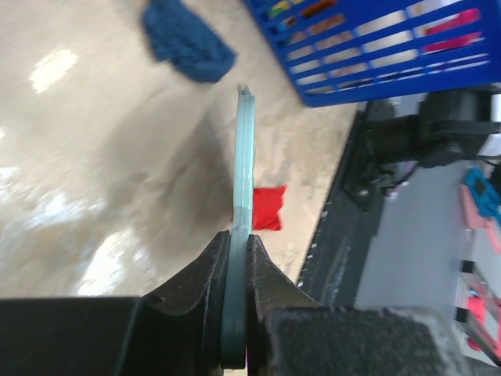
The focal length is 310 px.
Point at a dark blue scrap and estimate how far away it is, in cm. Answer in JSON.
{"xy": [182, 39], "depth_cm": 24.3}
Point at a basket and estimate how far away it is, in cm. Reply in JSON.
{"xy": [345, 51], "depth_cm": 28.7}
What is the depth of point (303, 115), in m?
0.365
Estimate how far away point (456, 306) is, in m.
0.676
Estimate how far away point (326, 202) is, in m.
0.386
